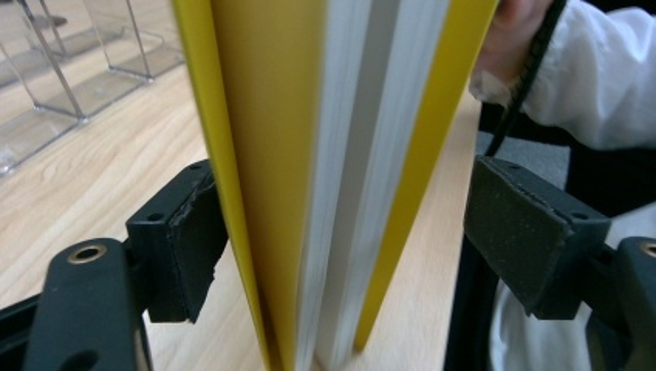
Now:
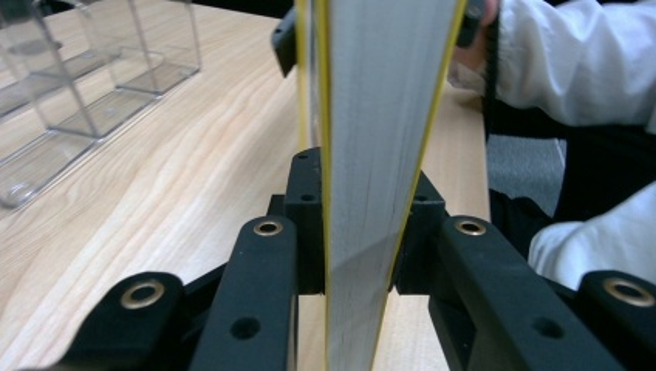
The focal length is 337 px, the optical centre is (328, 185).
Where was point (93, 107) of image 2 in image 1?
[83, 87]
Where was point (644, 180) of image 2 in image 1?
[640, 202]
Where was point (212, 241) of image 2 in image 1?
hidden
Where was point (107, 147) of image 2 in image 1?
[91, 128]
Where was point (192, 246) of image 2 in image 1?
hidden
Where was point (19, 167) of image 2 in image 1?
[2, 142]
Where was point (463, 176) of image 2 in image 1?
[443, 185]
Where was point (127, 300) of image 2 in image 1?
on the gripper
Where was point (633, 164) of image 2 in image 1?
[630, 185]
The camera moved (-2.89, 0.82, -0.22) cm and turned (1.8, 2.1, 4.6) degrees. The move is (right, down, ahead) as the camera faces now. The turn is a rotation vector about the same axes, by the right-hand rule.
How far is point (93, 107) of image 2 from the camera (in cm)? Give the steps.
Same point in image 1: (83, 87)
Lens distortion: small
With the camera's turn undone = (83, 87) rotated by (-1.8, -2.1, -4.6) degrees = (59, 117)
Shift in x = 59 − 93 = -34 px
Pixels from centre = 59 − 328 = -269 px
Depth = (focal length × move right − pixels from centre × move ahead) ÷ shift = (337 × (-2.89) − (-269) × (-0.22)) ÷ (-34) = (-973.93 − 59.18) ÷ (-34) = -1033.11 ÷ (-34) = 30.4 cm
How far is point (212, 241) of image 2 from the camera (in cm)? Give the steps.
Same point in image 1: hidden, so can't triangulate
Estimated depth ≈ 20.9 cm
